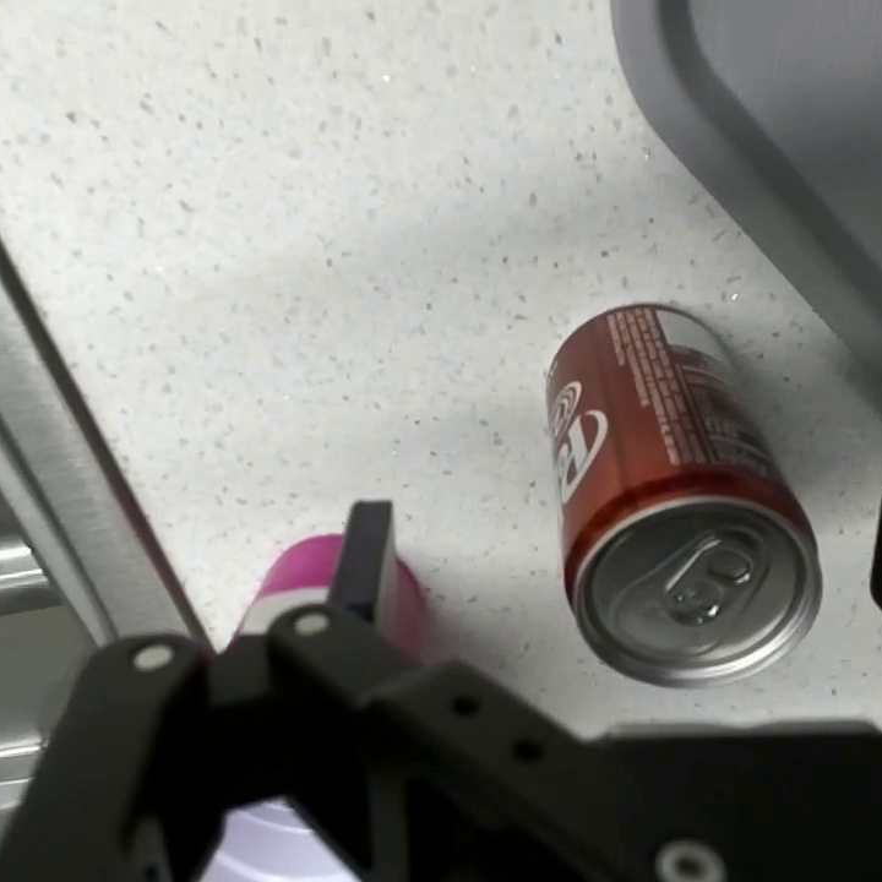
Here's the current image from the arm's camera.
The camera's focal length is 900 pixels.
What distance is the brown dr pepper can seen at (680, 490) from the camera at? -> 7.2 in.
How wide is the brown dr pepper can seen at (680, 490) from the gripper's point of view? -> 2.0 in.
